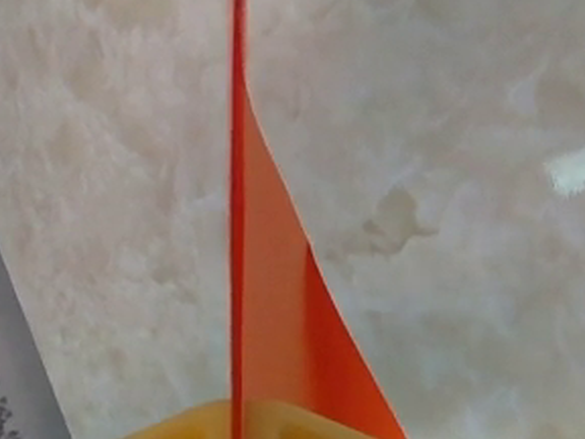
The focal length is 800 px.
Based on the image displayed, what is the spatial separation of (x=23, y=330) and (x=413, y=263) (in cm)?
52.8

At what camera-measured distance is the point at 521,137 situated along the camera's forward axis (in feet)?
1.049

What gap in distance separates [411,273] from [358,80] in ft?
0.308

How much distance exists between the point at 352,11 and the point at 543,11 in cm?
9.5

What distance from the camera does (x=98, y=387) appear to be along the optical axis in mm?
686

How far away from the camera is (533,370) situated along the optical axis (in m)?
0.350

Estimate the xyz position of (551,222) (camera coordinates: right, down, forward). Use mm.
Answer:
(101, 1, 321)

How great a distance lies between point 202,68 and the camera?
456 mm

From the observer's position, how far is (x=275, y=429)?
0.277ft

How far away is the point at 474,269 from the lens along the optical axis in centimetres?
35.7

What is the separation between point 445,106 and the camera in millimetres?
341

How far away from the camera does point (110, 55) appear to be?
0.524 m

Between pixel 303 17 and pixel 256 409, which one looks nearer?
pixel 256 409

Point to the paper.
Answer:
(277, 293)

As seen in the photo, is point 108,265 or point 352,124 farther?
point 108,265

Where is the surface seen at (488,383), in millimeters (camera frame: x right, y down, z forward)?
(87, 72, 370)

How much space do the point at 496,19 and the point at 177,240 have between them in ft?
0.923

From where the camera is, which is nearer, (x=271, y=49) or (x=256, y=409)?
(x=256, y=409)
